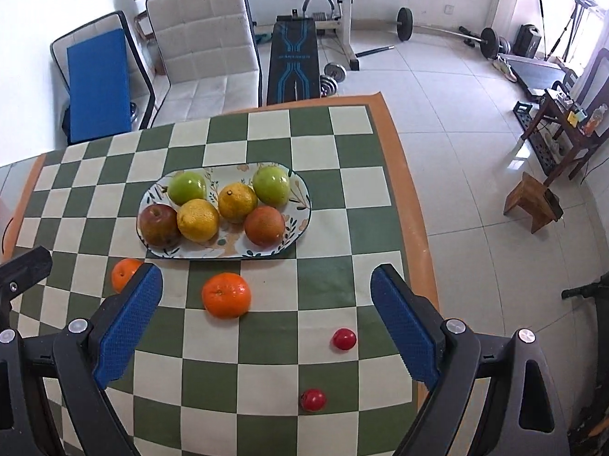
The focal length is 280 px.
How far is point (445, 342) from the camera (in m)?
0.063
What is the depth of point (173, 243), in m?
0.401
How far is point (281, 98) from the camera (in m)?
1.464
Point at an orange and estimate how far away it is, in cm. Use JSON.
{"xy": [225, 294], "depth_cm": 33.3}
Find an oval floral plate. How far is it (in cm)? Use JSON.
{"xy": [230, 242], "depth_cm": 41.1}
